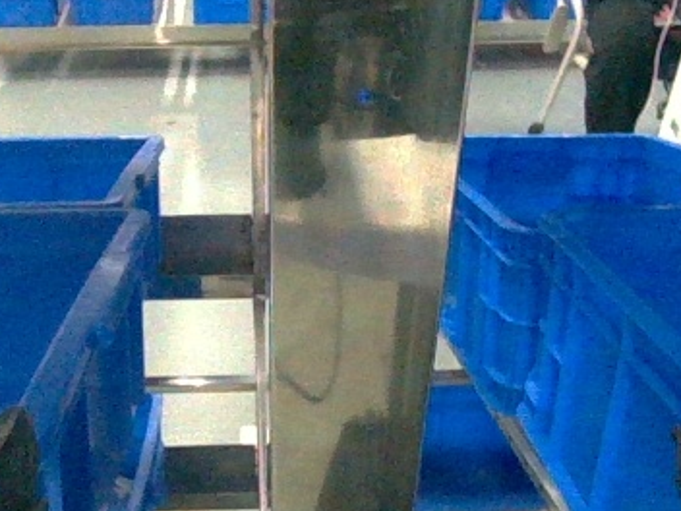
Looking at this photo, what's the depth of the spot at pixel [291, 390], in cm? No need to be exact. 18 cm
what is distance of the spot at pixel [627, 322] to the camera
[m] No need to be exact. 0.43 m
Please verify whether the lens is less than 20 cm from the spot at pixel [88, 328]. No
